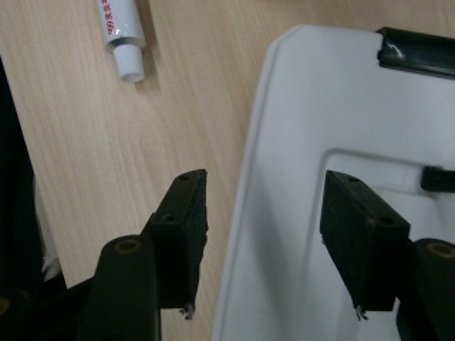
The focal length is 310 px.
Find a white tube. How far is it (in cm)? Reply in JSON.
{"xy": [120, 41], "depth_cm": 16.4}
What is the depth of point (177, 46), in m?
0.182
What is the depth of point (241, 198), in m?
0.172
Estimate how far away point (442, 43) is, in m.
0.149
